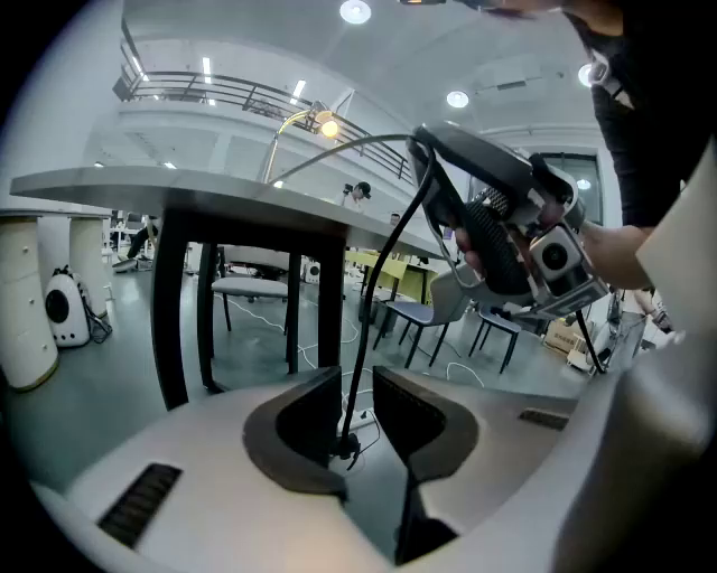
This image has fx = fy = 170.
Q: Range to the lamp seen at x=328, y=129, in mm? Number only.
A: 413
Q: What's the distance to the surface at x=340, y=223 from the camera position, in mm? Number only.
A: 170
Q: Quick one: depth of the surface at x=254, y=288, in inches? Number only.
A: 32.2
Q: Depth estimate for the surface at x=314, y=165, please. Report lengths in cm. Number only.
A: 288.6
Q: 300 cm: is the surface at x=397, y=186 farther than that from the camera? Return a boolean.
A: True
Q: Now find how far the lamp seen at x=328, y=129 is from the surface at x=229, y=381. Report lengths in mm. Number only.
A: 1120
